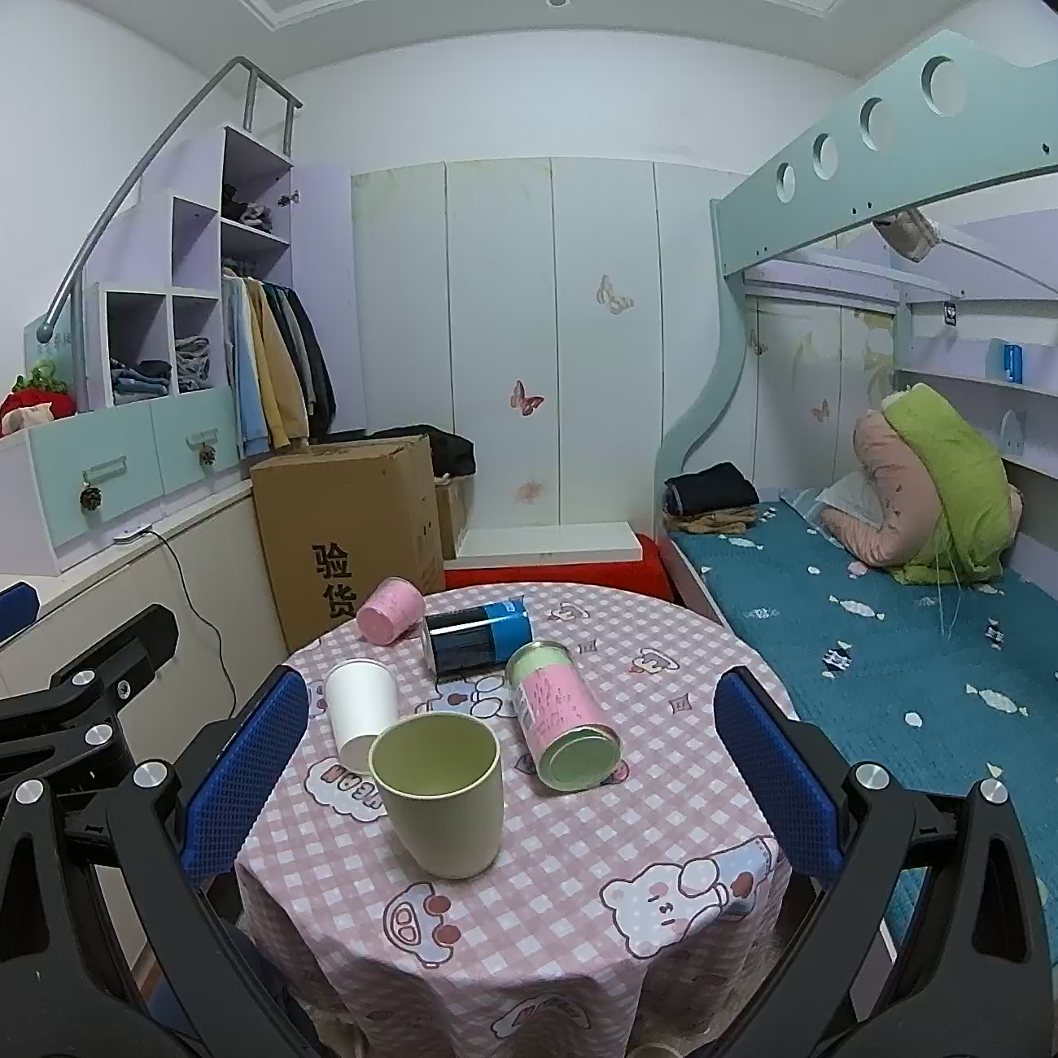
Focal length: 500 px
In a 1x2 grid whose cells are indexed by decreasing x, which cell contains the white paper cup near 361,696, column 0 or column 1?
column 1

In a camera frame with z pointing forward, is the z-offset from the pink cup near 393,608 to the white paper cup near 361,696 negative or positive?
negative

